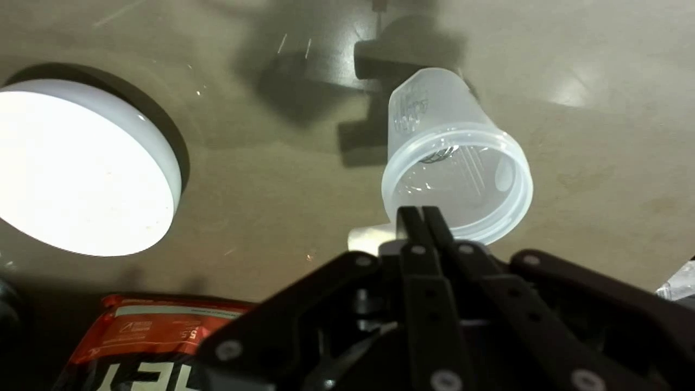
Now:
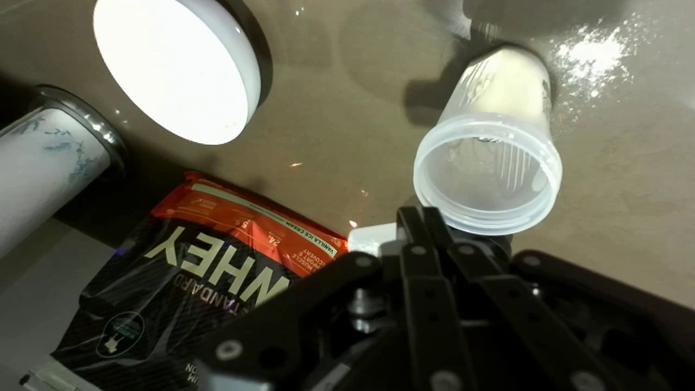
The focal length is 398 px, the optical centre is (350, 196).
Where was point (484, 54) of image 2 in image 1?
[404, 81]
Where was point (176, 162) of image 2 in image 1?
[88, 290]
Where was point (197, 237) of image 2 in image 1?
[139, 369]
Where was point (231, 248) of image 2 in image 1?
[185, 368]
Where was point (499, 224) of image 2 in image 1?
[478, 236]
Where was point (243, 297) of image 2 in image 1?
out of view
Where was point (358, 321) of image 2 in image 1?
moved
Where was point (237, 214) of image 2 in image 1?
[180, 325]
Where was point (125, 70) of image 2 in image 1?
[6, 196]
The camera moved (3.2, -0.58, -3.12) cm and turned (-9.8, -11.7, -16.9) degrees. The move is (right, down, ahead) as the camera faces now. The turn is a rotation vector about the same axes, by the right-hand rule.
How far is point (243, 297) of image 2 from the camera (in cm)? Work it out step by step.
Same point in image 1: out of view, so can't triangulate
Depth ≈ 50.1 cm
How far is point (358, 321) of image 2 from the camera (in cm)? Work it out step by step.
Same point in image 1: it moved, so can't triangulate
Depth ≈ 12.4 cm
